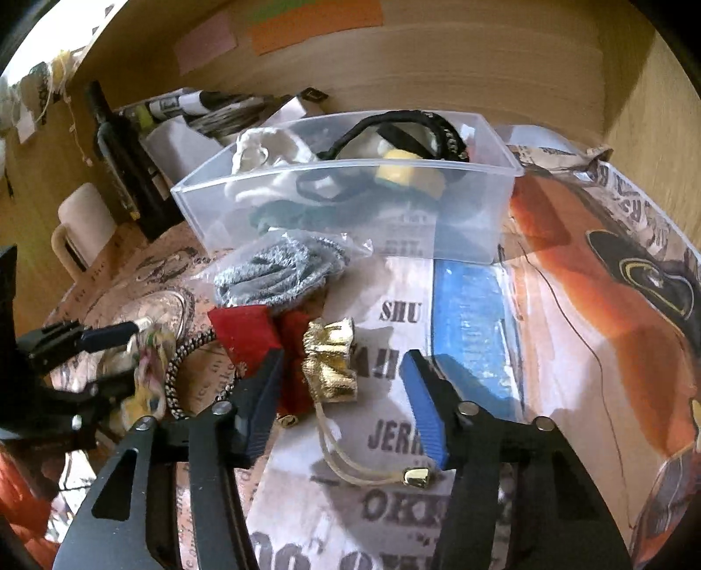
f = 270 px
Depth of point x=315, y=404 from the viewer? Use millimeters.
119 mm
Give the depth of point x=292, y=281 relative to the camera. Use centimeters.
14.1 cm
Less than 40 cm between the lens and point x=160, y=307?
Yes
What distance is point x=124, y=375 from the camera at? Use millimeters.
118 mm
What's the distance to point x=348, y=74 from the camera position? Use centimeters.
29.8 cm
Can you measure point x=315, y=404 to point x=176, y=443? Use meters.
0.069 m
